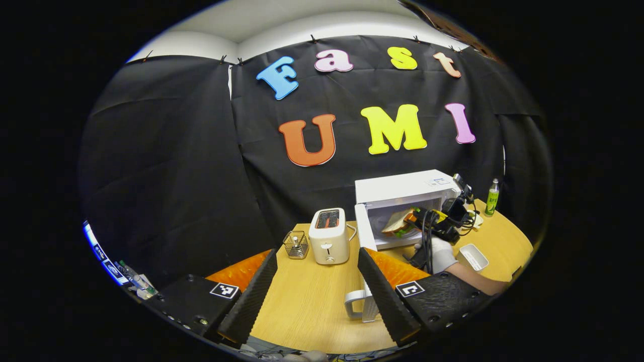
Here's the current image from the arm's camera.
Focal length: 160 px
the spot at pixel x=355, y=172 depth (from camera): 82.3 centimeters
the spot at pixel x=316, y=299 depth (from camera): 34.5 centimeters
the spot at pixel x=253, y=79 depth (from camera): 73.8 centimeters
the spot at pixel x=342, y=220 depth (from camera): 52.7 centimeters
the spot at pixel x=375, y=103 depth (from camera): 73.7 centimeters
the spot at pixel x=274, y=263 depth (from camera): 12.9 centimeters
